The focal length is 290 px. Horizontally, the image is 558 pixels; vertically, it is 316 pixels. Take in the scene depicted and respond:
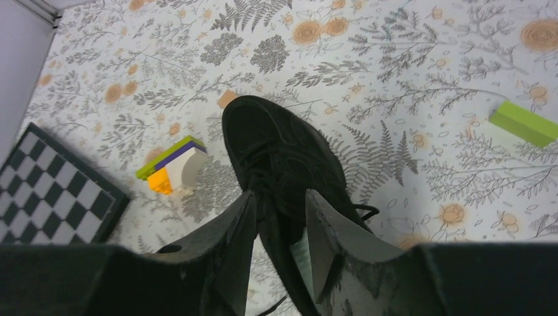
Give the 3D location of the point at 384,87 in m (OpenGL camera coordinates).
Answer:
(0.121, 0.087, -0.334)

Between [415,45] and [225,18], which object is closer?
[415,45]

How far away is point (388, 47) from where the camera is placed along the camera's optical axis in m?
0.348

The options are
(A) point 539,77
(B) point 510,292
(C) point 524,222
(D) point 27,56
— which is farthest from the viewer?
(D) point 27,56

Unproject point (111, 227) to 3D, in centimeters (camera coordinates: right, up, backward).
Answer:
(-24.6, -9.6, -40.8)

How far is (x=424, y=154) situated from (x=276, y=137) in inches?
6.17

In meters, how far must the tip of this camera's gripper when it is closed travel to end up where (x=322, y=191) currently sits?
0.101

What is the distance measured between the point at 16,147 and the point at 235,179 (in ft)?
1.550

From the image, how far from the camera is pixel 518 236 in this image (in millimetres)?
251

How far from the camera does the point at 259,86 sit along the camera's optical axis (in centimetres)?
39.7

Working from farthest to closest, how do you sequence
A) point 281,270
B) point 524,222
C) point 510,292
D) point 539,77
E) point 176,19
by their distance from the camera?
1. point 176,19
2. point 539,77
3. point 524,222
4. point 281,270
5. point 510,292

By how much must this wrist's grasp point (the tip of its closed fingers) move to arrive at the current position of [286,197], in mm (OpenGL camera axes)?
(5, -11, -79)

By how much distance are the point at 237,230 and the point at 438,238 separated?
24.7 centimetres

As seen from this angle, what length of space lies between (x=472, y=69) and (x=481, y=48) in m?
0.027

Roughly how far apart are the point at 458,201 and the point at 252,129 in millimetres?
216

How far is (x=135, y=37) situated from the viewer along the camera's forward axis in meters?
0.533

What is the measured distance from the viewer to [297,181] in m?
0.241

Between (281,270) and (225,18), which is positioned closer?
(281,270)

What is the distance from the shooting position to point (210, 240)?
0.270 ft

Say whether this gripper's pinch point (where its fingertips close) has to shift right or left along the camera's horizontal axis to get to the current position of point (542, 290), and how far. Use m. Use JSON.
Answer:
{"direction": "right", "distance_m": 0.029}

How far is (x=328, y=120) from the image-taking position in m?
0.347

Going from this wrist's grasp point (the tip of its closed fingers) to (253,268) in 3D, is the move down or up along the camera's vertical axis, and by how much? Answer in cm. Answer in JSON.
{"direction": "down", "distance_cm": 10.5}

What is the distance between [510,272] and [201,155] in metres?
0.370

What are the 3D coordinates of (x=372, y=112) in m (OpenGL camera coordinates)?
(0.106, 0.056, -0.330)

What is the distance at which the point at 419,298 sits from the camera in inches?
1.32

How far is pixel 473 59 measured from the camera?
0.308 metres

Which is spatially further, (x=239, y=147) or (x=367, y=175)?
(x=367, y=175)
